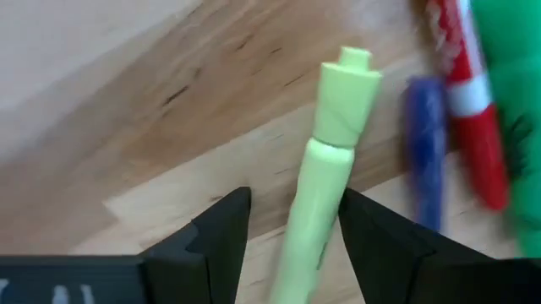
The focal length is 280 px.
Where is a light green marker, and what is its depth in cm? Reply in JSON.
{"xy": [325, 170], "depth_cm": 9.0}
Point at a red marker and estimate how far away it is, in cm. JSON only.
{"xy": [473, 111], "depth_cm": 8.6}
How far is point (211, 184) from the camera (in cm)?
10.7
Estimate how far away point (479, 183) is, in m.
0.098
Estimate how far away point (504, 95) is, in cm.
8.5
